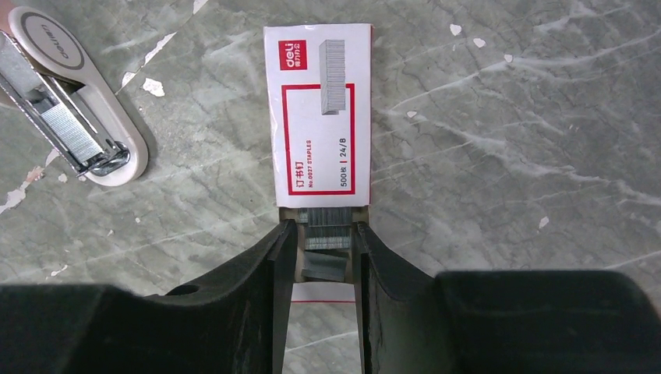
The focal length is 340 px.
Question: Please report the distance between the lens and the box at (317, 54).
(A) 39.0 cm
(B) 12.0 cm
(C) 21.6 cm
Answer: B

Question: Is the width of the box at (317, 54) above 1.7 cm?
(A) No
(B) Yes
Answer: B

